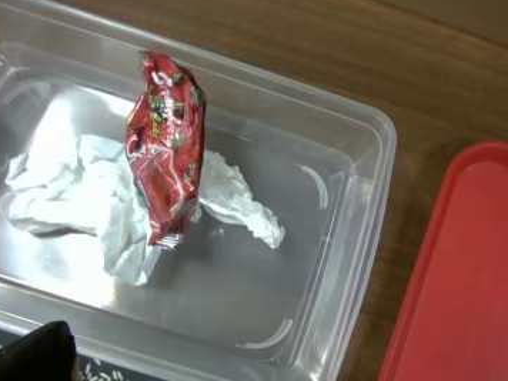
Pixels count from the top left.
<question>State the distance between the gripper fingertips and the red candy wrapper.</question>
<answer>24.5cm</answer>
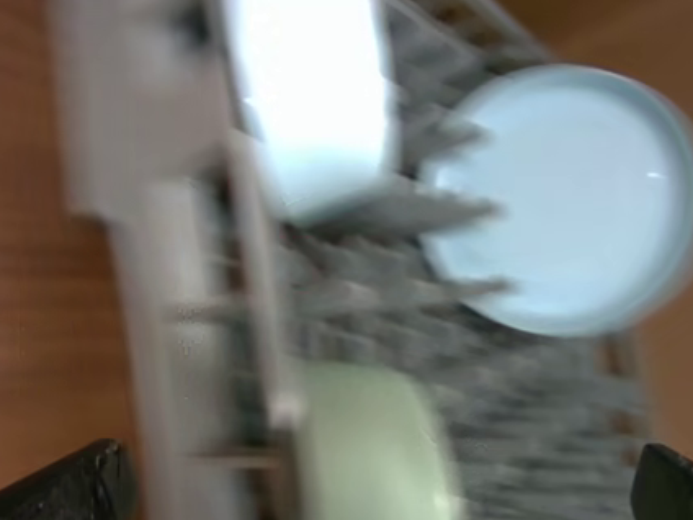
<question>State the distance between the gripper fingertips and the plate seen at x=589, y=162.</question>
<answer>34.1cm</answer>
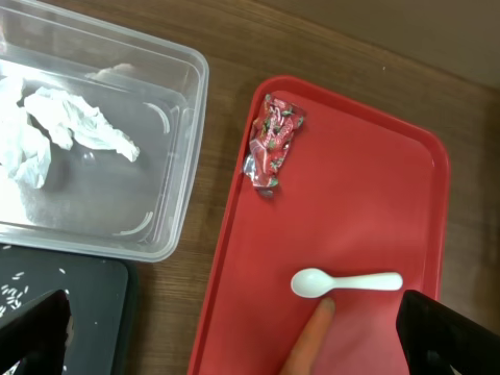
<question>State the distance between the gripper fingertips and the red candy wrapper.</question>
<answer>33.3cm</answer>
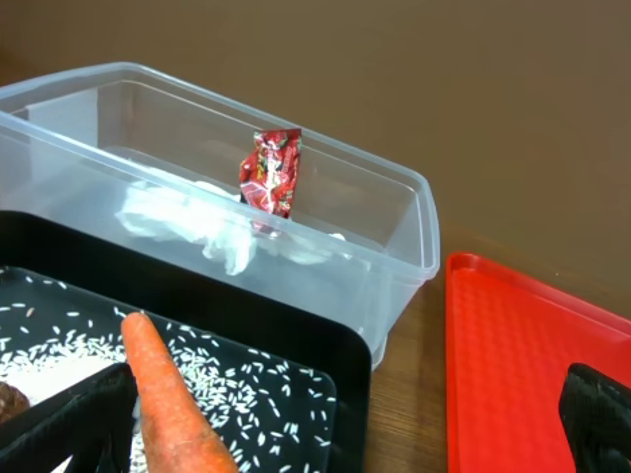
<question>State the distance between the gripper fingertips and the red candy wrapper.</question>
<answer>34.3cm</answer>
